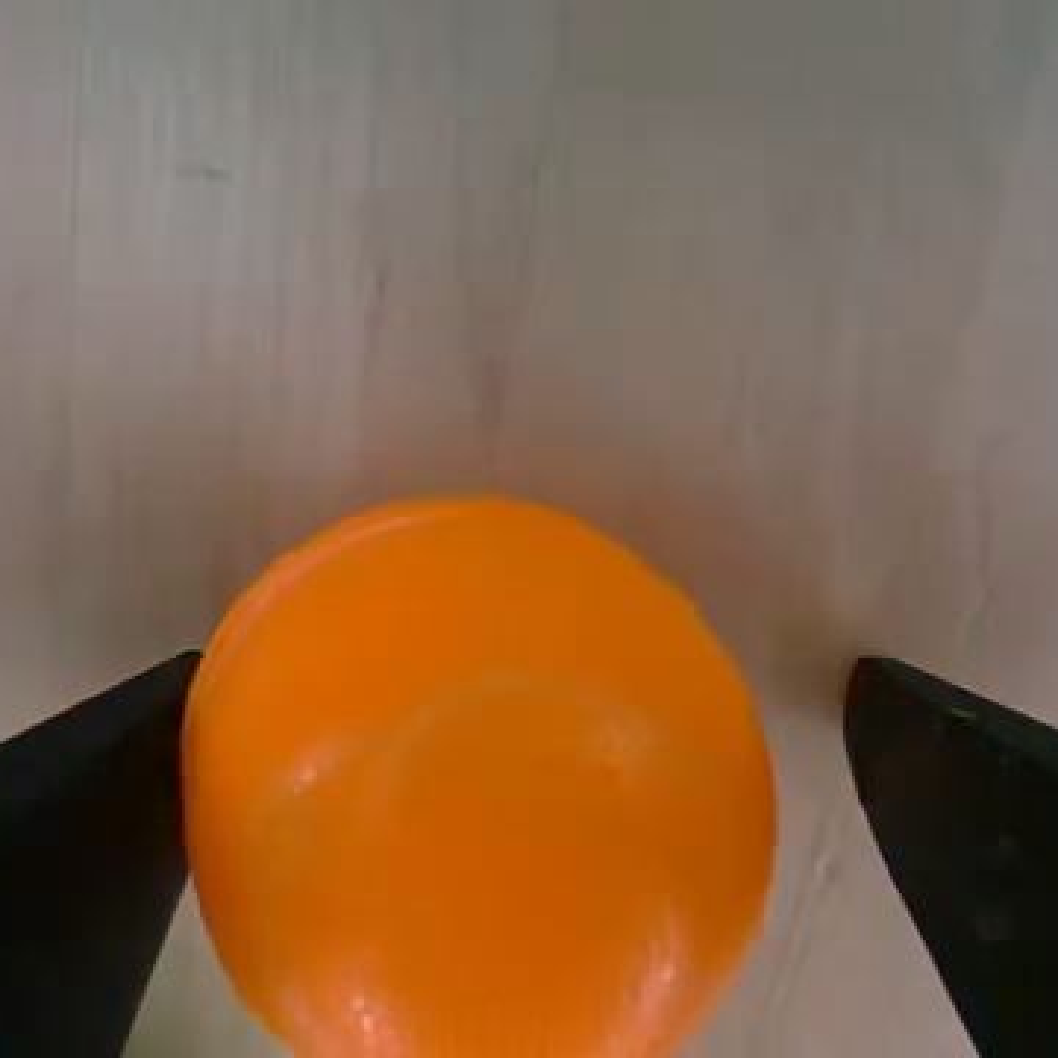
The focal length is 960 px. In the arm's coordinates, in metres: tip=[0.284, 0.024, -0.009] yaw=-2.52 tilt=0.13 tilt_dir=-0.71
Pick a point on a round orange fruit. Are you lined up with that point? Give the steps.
Round orange fruit: pixel (480, 777)
Going straight down, the gripper lands at: (531, 705)
Gap right in the picture ~ -0.006 m
Gap up in the picture ~ 0.007 m, ignoring height (the point only appears below the landing spot because of the viewpoint)
Picture right, in the arm's axes = (cos(yaw), sin(yaw)) = (cos(-2.52), sin(-2.52)) = (-0.813, -0.582)
Picture up, in the arm's axes = (-sin(yaw), cos(yaw)) = (0.582, -0.813)
Move = gap right * picture right + gap up * picture up = -0.006 * (-0.813, -0.582) + 0.007 * (0.582, -0.813) = (0.009, -0.002) m
Goal = tip + move = (0.284, 0.024) + (0.009, -0.002) = (0.293, 0.022) m
Distance to move = sqrt(0.009**2 + (-0.002)**2) = 0.009 m
Lined up (within 0.02 m)? 0.009 < 0.02, so yes
